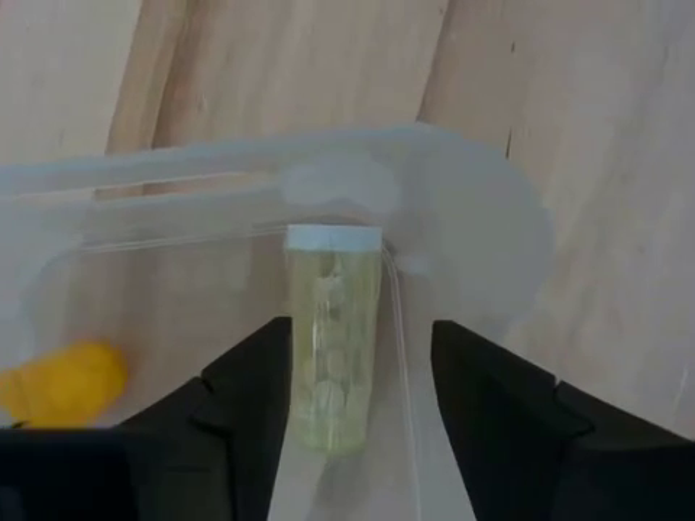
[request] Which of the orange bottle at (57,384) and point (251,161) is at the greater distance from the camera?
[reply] Point (251,161)
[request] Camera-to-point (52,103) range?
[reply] 139 millimetres
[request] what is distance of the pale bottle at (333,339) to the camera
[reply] 127 millimetres
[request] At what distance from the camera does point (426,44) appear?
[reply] 150 millimetres
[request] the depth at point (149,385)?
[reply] 145 millimetres
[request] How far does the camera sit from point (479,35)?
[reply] 151 millimetres
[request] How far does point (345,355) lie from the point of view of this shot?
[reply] 128 millimetres
